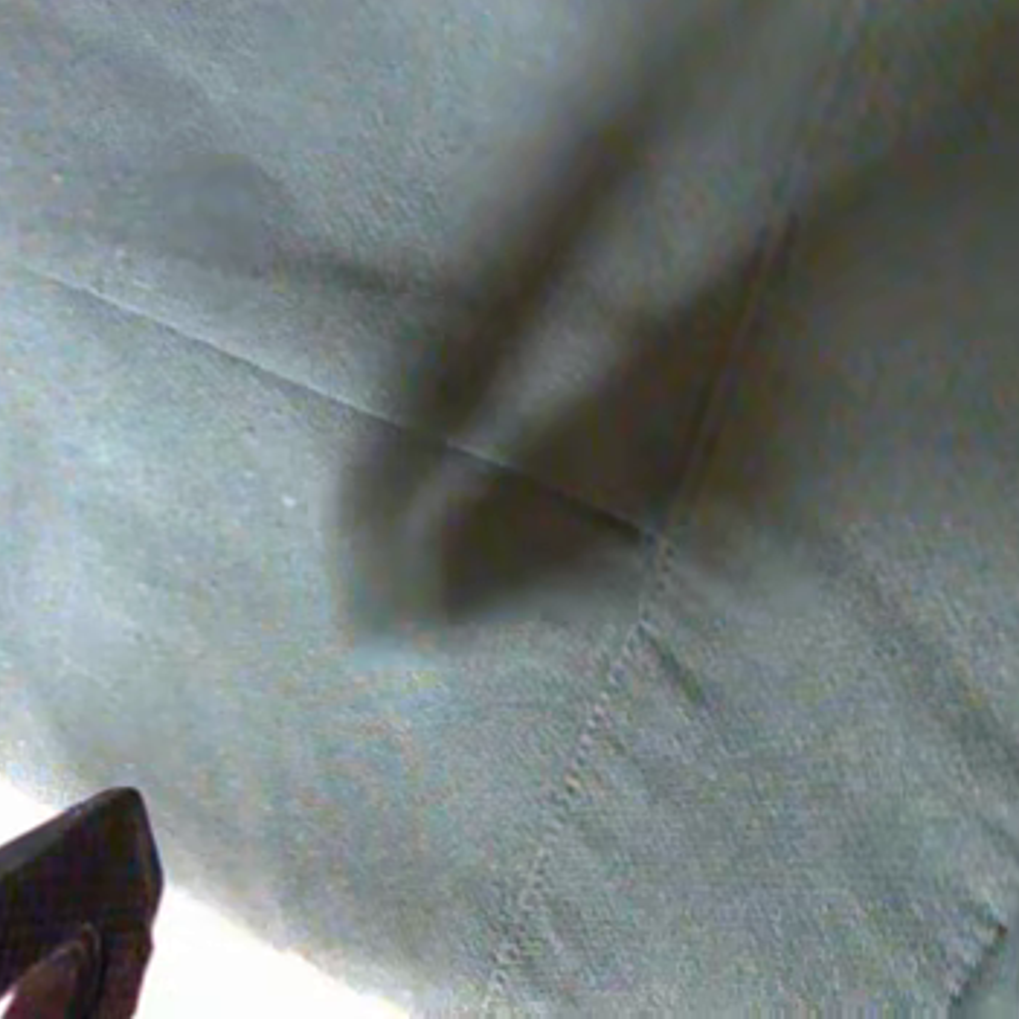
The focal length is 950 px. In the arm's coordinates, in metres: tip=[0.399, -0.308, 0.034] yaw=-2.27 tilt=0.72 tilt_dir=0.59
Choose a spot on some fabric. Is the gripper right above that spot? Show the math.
Fabric: at (674, 436)
Going straight down, the gripper lands at: (633, 835)
Error right in the image ≈ 0.004 m
Error up in the image ≈ 0.042 m
Image right, in the arm's axes = (cos(yaw), sin(yaw)) = (cos(-2.27), sin(-2.27)) = (-0.644, -0.765)
Image up, in the arm's axes = (-sin(yaw), cos(yaw)) = (0.765, -0.644)
Move = error right × image right + error up × image up = 0.004 × (-0.644, -0.765) + 0.042 × (0.765, -0.644) = (0.030, -0.030) m
Goal = tip + move = (0.399, -0.308) + (0.030, -0.030) = (0.429, -0.338) m
Distance to move = √(0.030² + (-0.030)²) = 0.042 m
Lined up (within 0.02 m)? 0.042 ≥ 0.02, so no
